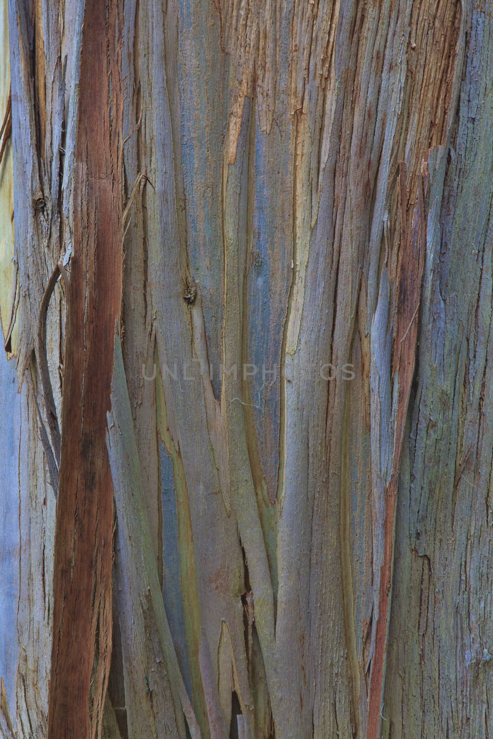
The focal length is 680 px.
In this picture, how far from the camera is the splinter of bark at (45, 366), in cm? No need to be exact. Leave out the unit.
68

Are the camera and point (30, 280) separated by more than 40 cm? Yes or no?
yes

Could you tell me how far apart the splinter of bark at (45, 366) and point (386, 456) really are, in cm? No need to be exact. Leave out the unit.
34

Measure how far point (259, 132) and point (30, 280) are from each other. I need it in cm. No need to be exact. Leave out the unit.
27

Does point (386, 456) lie beyond 200 cm of the camera? Yes or no?
no

Would you say point (259, 132) lies more than 30 cm from where the camera is? Yes or no?
yes

I need to know: is point (317, 202) over 46 cm from the camera? Yes or no?
yes

